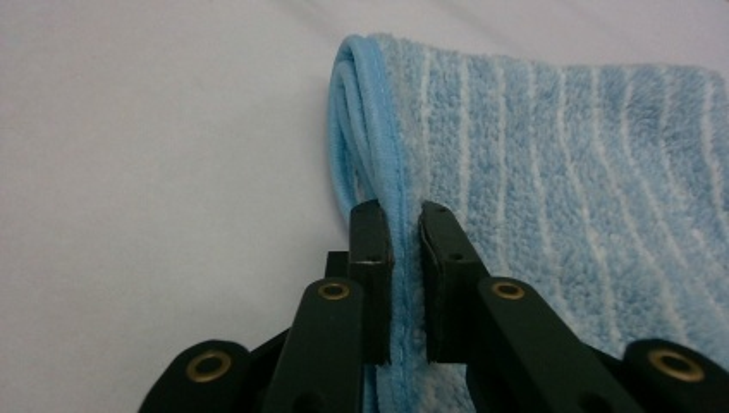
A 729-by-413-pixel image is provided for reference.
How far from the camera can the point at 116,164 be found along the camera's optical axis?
0.119 m

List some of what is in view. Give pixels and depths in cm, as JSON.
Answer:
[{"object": "blue towel", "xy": [557, 188], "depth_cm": 10.6}]

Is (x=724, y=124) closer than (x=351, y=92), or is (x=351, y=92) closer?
(x=351, y=92)

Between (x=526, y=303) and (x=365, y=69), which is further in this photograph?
(x=365, y=69)

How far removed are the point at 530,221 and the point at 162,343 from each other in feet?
0.341

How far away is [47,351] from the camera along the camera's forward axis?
9.5 centimetres

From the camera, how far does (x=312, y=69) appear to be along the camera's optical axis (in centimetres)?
15.0

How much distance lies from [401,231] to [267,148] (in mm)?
67

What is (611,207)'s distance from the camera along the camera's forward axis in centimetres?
10.5

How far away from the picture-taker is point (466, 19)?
18.1 cm

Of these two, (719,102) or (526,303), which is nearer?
(526,303)

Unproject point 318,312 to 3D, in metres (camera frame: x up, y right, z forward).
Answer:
(-0.018, -0.007, 0.062)

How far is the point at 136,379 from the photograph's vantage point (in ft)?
0.313

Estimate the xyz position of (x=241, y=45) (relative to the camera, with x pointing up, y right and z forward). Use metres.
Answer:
(0.064, -0.049, 0.149)

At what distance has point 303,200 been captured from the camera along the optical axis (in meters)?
0.125

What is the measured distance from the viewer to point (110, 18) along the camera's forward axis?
5.67 inches

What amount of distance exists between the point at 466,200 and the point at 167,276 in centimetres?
8.7
